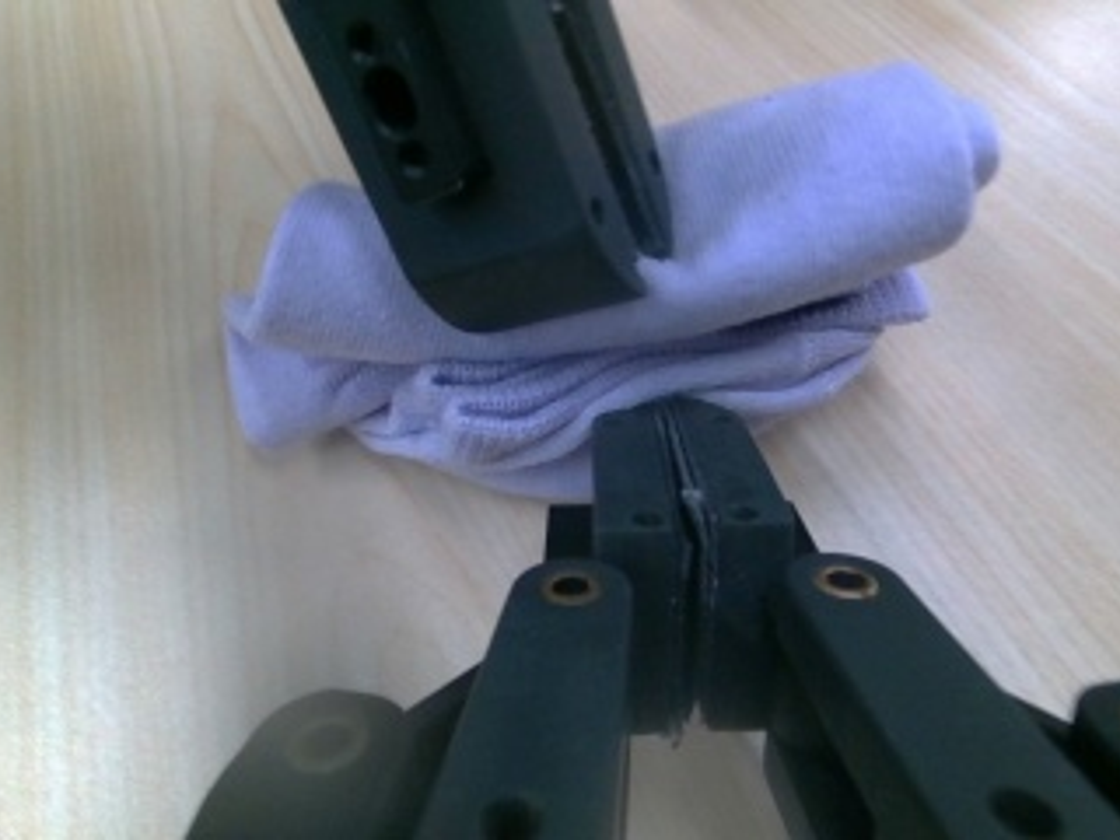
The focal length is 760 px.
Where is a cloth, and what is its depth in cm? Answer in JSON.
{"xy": [827, 173], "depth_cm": 8.4}
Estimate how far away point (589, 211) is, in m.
0.072
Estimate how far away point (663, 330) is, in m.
0.091
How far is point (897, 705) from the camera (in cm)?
5.0
